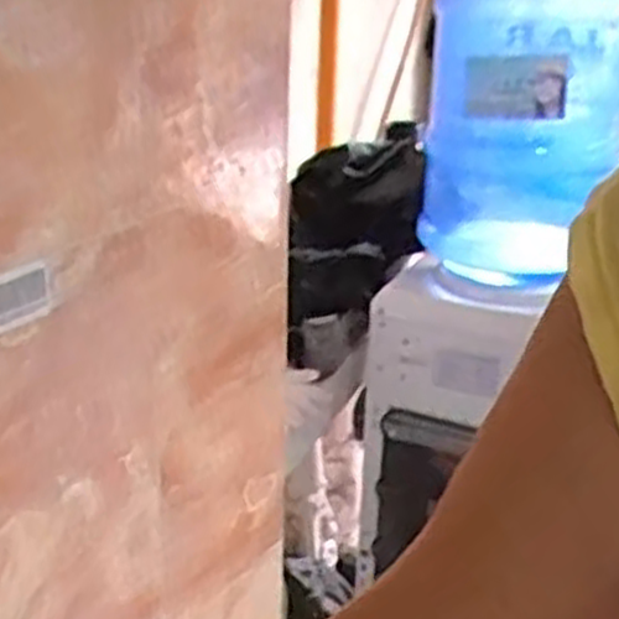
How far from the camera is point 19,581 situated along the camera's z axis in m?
0.68

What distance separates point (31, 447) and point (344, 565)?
1201mm

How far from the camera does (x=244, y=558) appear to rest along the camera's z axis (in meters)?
0.96

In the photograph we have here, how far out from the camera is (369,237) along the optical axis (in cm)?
141.6

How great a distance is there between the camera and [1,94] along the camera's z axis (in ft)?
1.96

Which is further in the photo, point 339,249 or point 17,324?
point 339,249

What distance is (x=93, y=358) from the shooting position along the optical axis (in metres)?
0.70

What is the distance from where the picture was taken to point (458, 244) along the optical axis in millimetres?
1389

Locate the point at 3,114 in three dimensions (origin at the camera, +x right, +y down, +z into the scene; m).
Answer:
(-0.193, -0.123, 0.603)

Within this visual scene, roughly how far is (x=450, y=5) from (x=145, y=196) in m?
0.68

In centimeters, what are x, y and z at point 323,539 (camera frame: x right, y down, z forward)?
(2.6, 41.4, 172.6)

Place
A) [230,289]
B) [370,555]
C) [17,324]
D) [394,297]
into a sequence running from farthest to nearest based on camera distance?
[370,555]
[394,297]
[230,289]
[17,324]

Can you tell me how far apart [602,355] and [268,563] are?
79.2 centimetres

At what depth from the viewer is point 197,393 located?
82.6 centimetres

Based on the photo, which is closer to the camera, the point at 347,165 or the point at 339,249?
the point at 339,249

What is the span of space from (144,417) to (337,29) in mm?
2214

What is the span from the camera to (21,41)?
23.20 inches

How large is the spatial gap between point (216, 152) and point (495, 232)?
70.2 cm

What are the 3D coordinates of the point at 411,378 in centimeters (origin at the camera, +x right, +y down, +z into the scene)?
(14.3, 9.7, 136.1)

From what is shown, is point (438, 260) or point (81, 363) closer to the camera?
point (81, 363)

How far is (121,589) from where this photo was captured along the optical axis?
0.78 meters

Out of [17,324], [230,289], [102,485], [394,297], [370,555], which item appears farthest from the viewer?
[370,555]

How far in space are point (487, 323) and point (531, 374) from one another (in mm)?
1068
